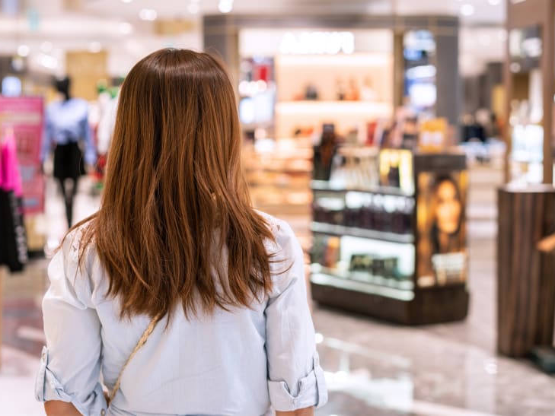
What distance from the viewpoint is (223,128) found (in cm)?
144

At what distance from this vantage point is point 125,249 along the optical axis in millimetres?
1408

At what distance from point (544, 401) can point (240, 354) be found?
3.52 metres

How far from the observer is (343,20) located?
1135 cm

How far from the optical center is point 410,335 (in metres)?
6.12

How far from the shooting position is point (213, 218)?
1419mm

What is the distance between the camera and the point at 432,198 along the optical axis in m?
6.30

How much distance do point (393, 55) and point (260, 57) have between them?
171 cm

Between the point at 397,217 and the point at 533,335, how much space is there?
4.56 ft

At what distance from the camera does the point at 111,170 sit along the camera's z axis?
56.7 inches

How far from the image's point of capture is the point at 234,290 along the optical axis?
4.65 ft

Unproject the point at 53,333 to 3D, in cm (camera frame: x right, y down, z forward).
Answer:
(-36, 20, 145)

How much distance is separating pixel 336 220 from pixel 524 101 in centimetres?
1377

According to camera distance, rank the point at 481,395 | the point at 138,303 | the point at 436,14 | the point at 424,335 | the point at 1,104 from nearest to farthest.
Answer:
the point at 138,303 → the point at 481,395 → the point at 424,335 → the point at 1,104 → the point at 436,14

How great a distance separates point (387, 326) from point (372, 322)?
0.19m

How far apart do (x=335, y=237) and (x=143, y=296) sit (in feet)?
18.3

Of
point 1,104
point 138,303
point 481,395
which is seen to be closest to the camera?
point 138,303

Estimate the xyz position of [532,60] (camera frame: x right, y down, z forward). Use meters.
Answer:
(2.08, -1.20, 7.37)

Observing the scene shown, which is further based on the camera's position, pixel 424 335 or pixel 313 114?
pixel 313 114

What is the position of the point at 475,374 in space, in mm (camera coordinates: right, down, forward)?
(1121, 944, 5121)

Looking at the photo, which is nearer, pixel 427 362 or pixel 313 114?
pixel 427 362

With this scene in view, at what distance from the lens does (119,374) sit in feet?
4.88

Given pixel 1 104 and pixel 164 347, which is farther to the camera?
pixel 1 104
